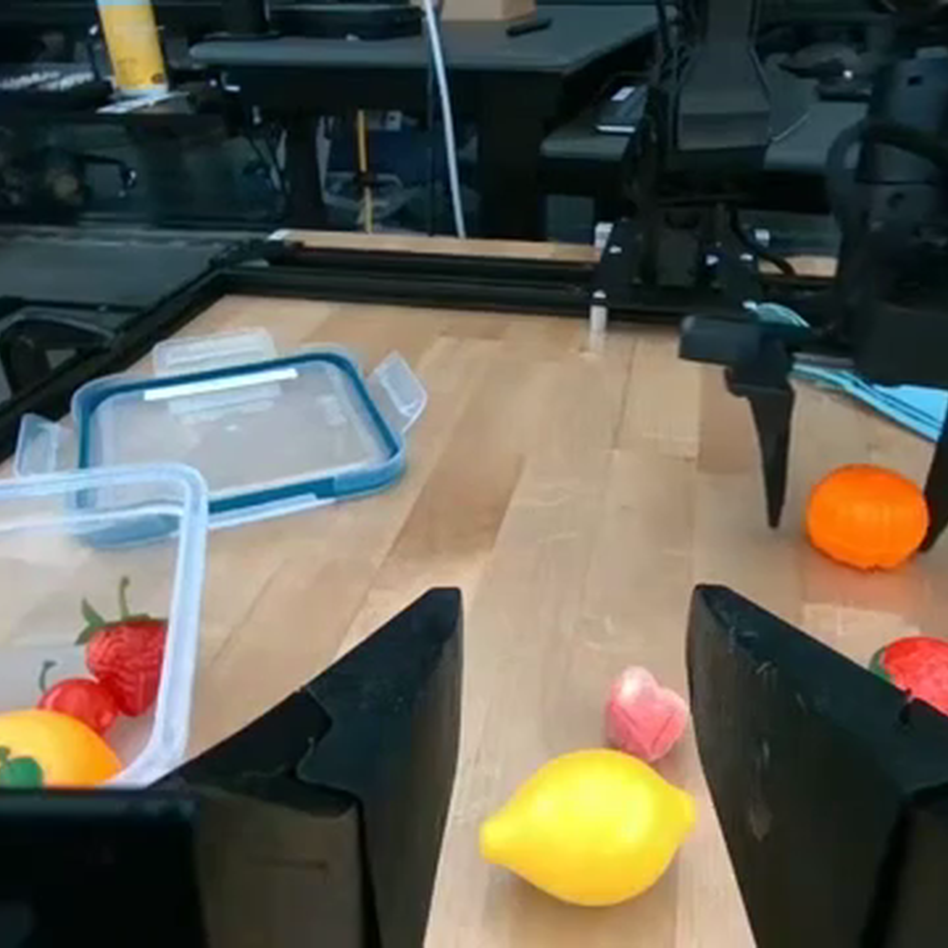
After rotating the image a quarter turn to the right, would the yellow lemon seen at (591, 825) sit below or above the strawberry seen at (122, 643)?
Below
Would pushing the strawberry seen at (122, 643) to the right, as seen from the camera, move it toward the yellow lemon?
Yes
